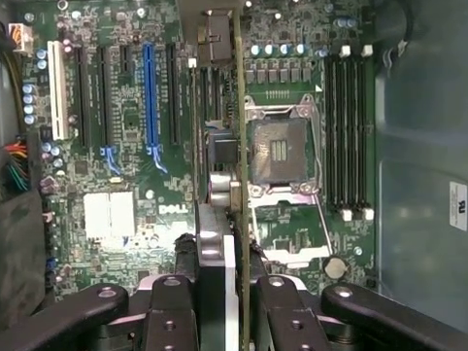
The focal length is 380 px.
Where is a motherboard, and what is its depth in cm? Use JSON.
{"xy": [124, 108], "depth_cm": 34.6}
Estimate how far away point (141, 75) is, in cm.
34.5
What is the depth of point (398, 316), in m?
0.088
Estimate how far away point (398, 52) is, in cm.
31.4
